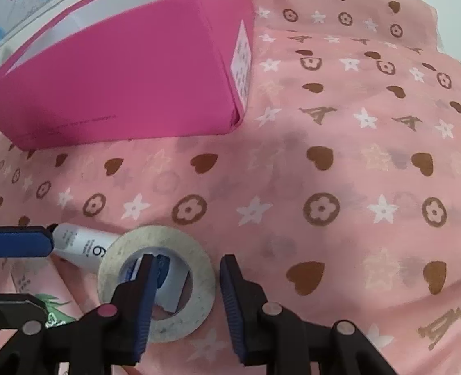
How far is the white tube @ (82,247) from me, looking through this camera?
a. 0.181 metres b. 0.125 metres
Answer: b. 0.125 metres
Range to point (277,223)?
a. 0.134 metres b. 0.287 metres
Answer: a. 0.134 metres
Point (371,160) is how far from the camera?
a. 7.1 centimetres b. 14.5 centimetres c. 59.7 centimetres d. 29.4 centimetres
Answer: b. 14.5 centimetres
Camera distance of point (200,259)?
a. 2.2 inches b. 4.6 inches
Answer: b. 4.6 inches
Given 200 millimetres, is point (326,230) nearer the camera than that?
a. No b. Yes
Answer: b. Yes
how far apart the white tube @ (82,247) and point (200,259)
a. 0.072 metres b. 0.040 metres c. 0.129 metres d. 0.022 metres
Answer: a. 0.072 metres
